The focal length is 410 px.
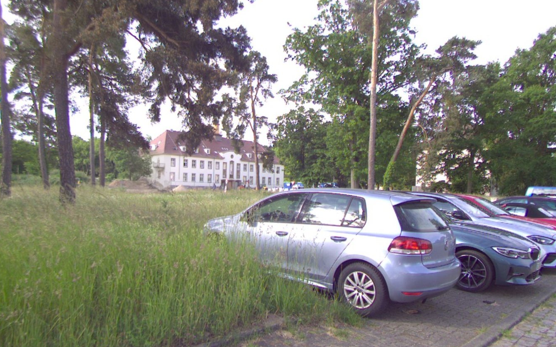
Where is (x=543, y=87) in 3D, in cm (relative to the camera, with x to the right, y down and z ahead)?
(3836, -1202, 6516)

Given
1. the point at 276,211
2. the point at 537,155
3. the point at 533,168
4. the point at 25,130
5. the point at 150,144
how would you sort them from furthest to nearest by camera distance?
the point at 537,155 → the point at 533,168 → the point at 25,130 → the point at 150,144 → the point at 276,211

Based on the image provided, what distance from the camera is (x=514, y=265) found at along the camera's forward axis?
6.42 meters

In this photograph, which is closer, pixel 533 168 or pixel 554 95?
pixel 533 168

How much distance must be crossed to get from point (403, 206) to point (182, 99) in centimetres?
700

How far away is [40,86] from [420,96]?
168 ft

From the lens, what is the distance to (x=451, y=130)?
53128 millimetres

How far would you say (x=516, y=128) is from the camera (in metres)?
70.2

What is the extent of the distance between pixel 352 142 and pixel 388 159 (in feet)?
16.3

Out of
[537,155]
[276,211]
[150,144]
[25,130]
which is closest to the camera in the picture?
[276,211]

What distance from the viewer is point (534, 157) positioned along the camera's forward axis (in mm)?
59315

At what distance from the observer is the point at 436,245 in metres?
4.97

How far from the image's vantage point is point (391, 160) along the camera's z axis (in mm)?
53539

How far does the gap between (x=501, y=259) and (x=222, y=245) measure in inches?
171

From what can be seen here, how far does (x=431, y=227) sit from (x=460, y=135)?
59.8 m

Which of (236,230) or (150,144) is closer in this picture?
(236,230)

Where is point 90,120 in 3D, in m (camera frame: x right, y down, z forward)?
(-5.47, -1.49, 11.67)

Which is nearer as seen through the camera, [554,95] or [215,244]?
[215,244]

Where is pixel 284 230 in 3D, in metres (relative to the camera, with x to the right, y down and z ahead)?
(0.08, 0.72, 5.38)

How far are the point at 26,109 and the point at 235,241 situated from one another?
53.5 m

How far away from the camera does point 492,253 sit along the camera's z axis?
6544 millimetres

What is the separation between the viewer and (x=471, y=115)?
62.8 m

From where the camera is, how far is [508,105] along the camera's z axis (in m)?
73.0
